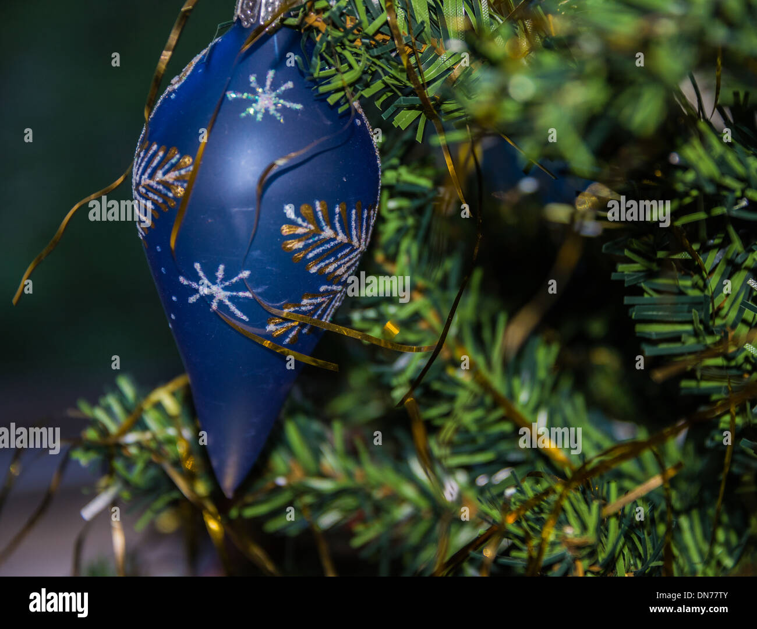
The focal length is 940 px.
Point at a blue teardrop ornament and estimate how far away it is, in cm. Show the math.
Pixel: (224, 228)
Endpoints: (232, 493), (265, 35)
Apparent size = sqrt((265 - 232)^2 + (493 - 35)^2) = 459 px
True size: about 11.7 cm
Distance from the camera = focal length * true size / apparent size = 940 * 11.7 / 459 = 24.0 cm
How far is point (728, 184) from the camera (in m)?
0.21
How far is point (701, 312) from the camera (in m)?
0.23
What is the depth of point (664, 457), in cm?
27.5
